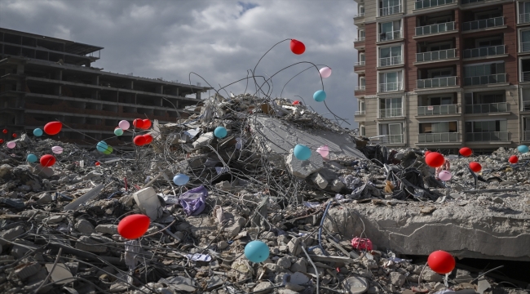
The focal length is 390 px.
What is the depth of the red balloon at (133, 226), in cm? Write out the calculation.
Edge pixels: (117, 226), (149, 226)
Real size ~ 27.3 cm
Size in the image = 149 - 117 = 32 px
Distance from the camera = focal length * real size / size in the image = 390 * 27.3 / 32 = 332.7 cm
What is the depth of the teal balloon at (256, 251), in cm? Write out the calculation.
Edge pixels: (243, 252), (269, 252)
Real size ~ 22.9 cm
Size in the image = 269 - 243 = 26 px
Distance from the camera = focal length * real size / size in the image = 390 * 22.9 / 26 = 343.5 cm
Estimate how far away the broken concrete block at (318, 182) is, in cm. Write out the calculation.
Edge pixels: (312, 174), (326, 187)
Real size ~ 27.0 cm
Size in the image = sqrt((326 - 312)**2 + (187 - 174)**2) = 19 px
Distance from the camera = focal length * real size / size in the image = 390 * 27.0 / 19 = 554.2 cm
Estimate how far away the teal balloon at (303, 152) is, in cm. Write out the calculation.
Edge pixels: (293, 152), (311, 152)
Real size ~ 24.3 cm
Size in the image = 311 - 293 = 18 px
Distance from the camera = focal length * real size / size in the image = 390 * 24.3 / 18 = 526.5 cm
